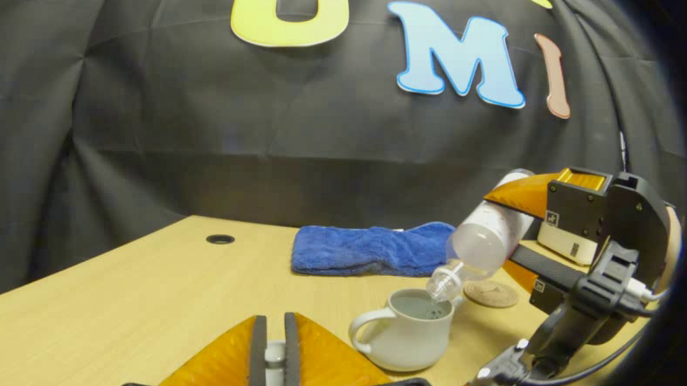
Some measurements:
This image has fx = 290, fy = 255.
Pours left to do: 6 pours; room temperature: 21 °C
1. Measure the round cork coaster near 490,294 to pixel 146,39, straight line.
A string stretched from the round cork coaster near 490,294 to pixel 146,39 would measure 1004 millimetres.
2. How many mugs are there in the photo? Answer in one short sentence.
There is one mug.
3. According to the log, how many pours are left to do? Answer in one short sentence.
There are 6 pours left to do.
4. The round cork coaster near 490,294 vs the spot near 407,330: is the first one nearer the camera? Return a boolean.
False
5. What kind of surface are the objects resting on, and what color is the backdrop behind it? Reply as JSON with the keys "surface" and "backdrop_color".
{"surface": "light wooden table", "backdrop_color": "black"}
6. Compute the depth of the folded blue towel near 372,249 in camera coordinates.
The folded blue towel near 372,249 appears at a camera distance of 446 millimetres.
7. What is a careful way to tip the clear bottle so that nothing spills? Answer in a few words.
Tilt slowly, gripping it gently.
